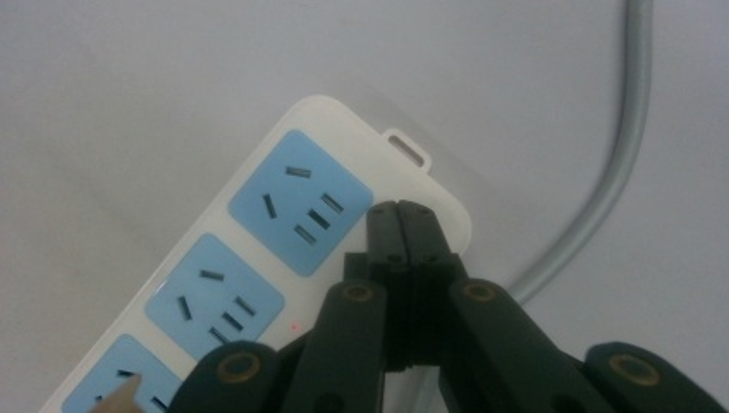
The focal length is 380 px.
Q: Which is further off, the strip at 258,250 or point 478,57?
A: point 478,57
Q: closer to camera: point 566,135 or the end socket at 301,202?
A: end socket at 301,202
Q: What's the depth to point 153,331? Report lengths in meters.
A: 0.117
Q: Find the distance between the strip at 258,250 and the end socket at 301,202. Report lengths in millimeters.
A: 20
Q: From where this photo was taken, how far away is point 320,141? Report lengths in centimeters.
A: 11.5
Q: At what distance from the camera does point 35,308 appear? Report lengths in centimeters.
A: 15.0
